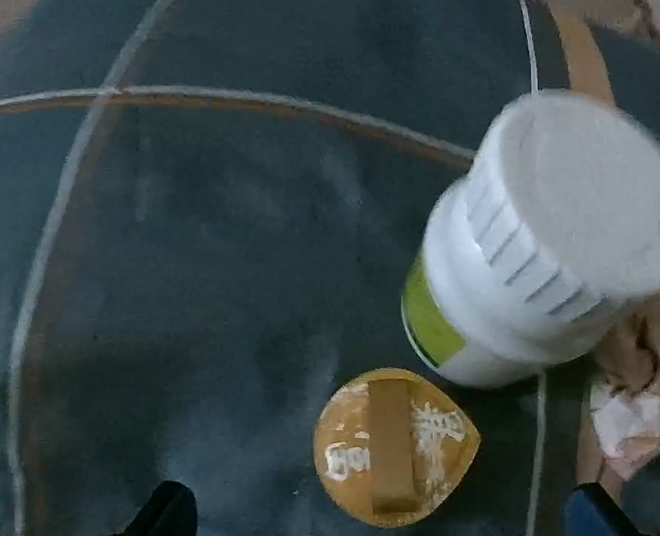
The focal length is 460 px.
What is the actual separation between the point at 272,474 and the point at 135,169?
12.9 cm

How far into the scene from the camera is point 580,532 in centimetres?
8.3

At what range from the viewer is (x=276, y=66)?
0.649 feet

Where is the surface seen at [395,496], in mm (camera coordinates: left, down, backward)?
(-19, 68, -124)

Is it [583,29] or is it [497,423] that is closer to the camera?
[497,423]

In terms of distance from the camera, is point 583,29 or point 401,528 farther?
point 583,29

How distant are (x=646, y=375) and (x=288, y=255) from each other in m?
0.14

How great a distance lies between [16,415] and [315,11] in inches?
8.99

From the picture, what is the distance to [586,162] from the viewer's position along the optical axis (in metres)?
0.08

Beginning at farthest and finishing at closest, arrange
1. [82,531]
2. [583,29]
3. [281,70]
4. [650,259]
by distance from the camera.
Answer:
[583,29]
[281,70]
[82,531]
[650,259]

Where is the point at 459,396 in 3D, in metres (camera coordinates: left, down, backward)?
(-0.046, 0.045, -0.155)

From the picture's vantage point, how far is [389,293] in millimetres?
165

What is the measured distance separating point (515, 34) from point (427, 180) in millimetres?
122

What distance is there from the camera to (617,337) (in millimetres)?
140

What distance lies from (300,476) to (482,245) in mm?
101

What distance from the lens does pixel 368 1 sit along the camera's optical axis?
0.730ft

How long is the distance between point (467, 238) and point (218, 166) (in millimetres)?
112

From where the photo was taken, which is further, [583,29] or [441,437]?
[583,29]

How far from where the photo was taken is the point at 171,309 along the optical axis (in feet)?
0.52

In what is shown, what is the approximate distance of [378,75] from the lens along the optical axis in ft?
0.66

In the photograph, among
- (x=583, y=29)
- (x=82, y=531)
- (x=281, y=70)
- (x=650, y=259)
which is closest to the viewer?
(x=650, y=259)

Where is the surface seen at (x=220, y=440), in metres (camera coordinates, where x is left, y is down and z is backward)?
(0.038, 0.057, -0.146)

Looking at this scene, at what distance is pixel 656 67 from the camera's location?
0.739 feet
